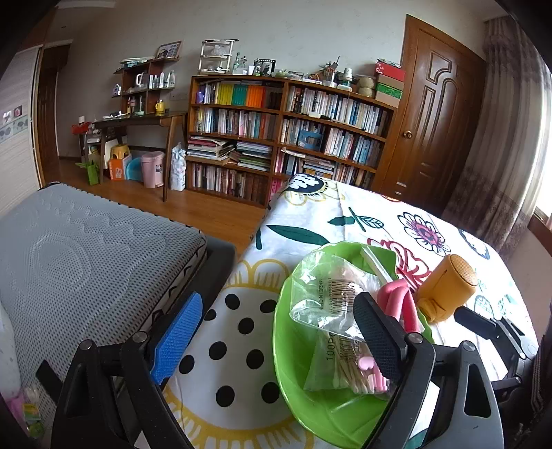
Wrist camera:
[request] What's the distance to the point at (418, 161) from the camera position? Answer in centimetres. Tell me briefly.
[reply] The depth is 147 cm.
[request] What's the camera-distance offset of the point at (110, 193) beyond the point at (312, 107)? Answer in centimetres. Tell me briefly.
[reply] About 30 cm further away.
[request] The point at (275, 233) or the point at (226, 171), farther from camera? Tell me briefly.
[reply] The point at (226, 171) is deeper.
